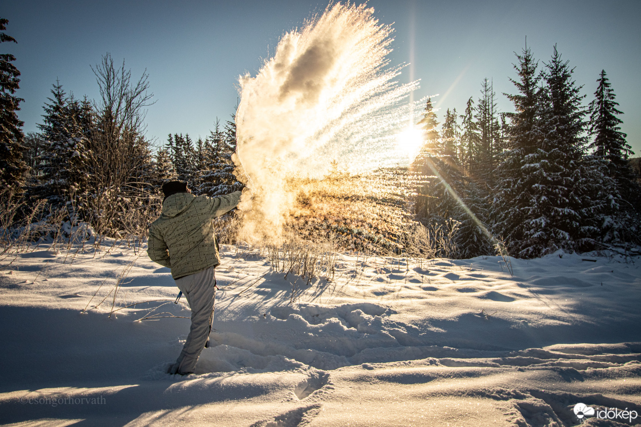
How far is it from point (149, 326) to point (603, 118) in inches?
1134

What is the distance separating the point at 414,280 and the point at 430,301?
4.91 ft

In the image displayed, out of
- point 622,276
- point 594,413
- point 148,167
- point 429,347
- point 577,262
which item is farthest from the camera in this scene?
point 148,167

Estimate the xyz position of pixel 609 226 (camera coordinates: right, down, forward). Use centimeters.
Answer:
(1357, 63, 1234)

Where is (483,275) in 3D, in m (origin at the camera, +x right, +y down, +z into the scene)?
(3.64, 1.38, 5.86)

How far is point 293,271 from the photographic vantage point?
4980 mm

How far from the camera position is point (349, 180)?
11.0 meters

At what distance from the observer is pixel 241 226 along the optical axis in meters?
7.63

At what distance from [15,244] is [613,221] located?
68.6 feet

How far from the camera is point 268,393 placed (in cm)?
207

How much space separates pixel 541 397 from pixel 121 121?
504 inches

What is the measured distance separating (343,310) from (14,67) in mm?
27509

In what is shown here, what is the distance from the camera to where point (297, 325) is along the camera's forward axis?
3.14 meters

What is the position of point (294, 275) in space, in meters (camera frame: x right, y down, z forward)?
(-0.48, 1.16, 4.90)

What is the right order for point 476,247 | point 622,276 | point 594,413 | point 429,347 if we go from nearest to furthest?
1. point 594,413
2. point 429,347
3. point 622,276
4. point 476,247

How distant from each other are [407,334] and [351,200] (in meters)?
8.39

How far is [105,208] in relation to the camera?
8.01 metres

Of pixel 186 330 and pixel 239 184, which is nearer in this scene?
pixel 186 330

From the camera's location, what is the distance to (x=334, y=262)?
5938mm

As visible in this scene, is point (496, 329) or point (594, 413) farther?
point (496, 329)

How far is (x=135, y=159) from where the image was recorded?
10164 mm

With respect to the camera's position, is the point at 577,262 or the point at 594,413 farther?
the point at 577,262

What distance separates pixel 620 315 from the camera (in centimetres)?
346
